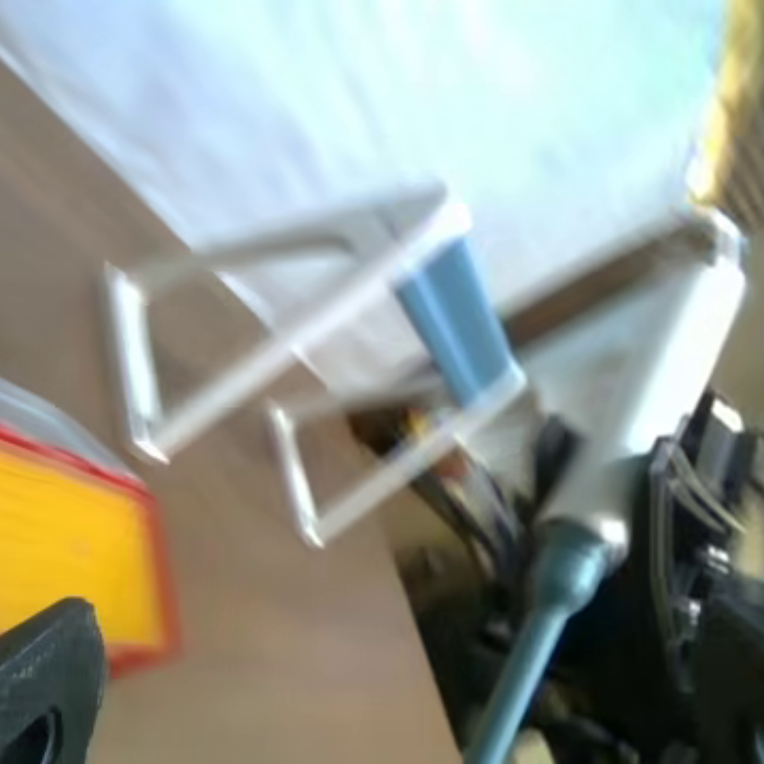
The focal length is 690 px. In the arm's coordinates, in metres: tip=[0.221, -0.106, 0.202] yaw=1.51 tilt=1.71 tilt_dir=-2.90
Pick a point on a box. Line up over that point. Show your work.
Box: at (3, 563)
Where the gripper would land: left of the picture
Gap right in the picture ≈ -0.018 m (measured parallel to the ground, though from here the point appears right of the landing spot)
Gap up in the picture ≈ 0.132 m
Picture right, in the arm's axes = (cos(yaw), sin(yaw)) = (cos(1.51), sin(1.51)) = (0.061, 0.998)
Picture up, in the arm's axes = (-sin(yaw), cos(yaw)) = (-0.998, 0.061)
Move = gap right · picture right + gap up · picture up = -0.018 · (0.061, 0.998) + 0.132 · (-0.998, 0.061) = (-0.133, -0.010) m
Goal = tip + move = (0.221, -0.106) + (-0.133, -0.010) = (0.088, -0.116) m
Length of the move = √((-0.133)² + (-0.010)²) = 0.133 m
Lined up to begin with (within 0.02 m)? 0.133 ≥ 0.02, so no
